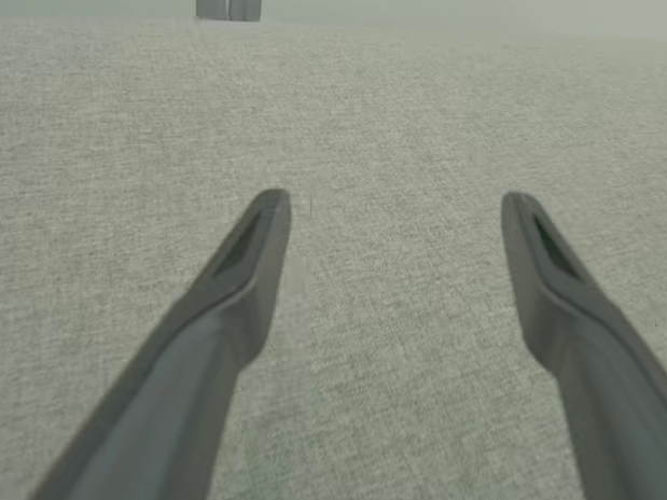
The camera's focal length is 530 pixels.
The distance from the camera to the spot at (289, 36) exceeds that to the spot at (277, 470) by 7.3 inches.
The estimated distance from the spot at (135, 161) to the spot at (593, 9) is 32.7 inches.
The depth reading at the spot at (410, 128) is 9.6 inches.
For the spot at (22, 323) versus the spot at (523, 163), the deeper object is the spot at (523, 163).
